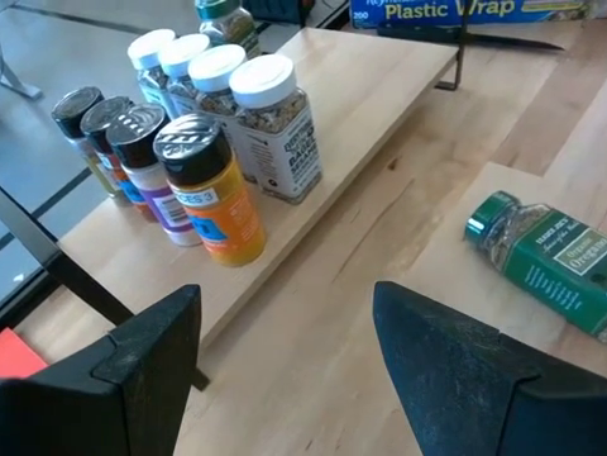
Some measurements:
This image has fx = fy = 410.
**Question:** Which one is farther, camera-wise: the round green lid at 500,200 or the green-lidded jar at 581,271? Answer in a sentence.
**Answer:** Of the round green lid at 500,200 and the green-lidded jar at 581,271, the more distant from the viewpoint is the round green lid.

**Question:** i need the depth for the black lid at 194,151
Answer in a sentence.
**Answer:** The black lid at 194,151 is at a depth of 236 millimetres.

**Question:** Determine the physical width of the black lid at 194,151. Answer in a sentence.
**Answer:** The real width of the black lid at 194,151 is roughly 39 millimetres.

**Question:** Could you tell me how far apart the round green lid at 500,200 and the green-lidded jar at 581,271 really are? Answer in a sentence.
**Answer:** The real-world distance between the round green lid at 500,200 and the green-lidded jar at 581,271 is approximately 69 millimetres.

